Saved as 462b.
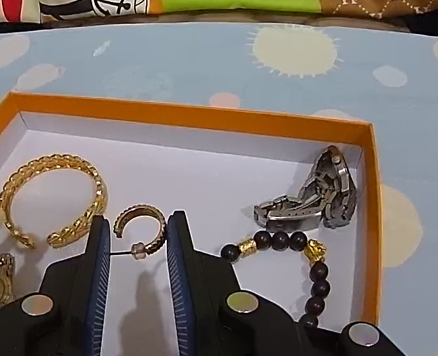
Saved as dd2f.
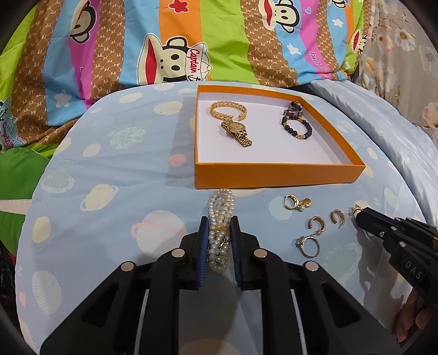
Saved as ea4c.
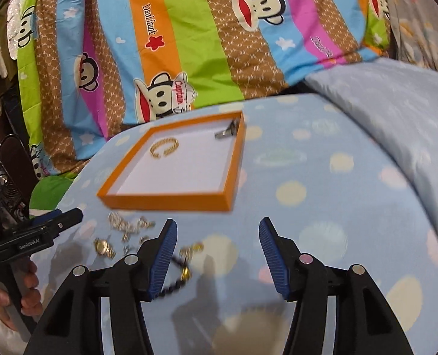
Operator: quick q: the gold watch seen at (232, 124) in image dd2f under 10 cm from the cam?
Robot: no
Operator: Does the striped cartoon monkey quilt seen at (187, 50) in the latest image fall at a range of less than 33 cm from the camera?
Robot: no
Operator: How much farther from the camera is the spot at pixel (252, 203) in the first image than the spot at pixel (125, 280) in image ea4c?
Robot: 13.3 cm
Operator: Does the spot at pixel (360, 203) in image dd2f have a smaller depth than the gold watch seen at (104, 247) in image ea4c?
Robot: yes
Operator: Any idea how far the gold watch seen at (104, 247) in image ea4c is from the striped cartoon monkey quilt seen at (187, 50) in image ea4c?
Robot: 59.5 cm
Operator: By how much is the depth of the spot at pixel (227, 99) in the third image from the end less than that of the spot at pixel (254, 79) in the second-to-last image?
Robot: 20.8 cm
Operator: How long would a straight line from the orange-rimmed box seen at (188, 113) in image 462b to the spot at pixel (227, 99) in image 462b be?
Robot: 5.4 cm
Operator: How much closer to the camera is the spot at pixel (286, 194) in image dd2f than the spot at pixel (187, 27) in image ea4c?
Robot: 32.6 cm
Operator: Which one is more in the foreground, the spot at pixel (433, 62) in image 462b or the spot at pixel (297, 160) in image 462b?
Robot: the spot at pixel (297, 160) in image 462b
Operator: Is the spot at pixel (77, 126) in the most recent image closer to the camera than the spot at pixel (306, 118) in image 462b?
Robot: no
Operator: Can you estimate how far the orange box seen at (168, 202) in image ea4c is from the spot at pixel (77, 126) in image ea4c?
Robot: 63.4 cm
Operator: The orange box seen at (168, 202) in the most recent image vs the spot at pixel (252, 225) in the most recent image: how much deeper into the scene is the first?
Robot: 2.8 cm
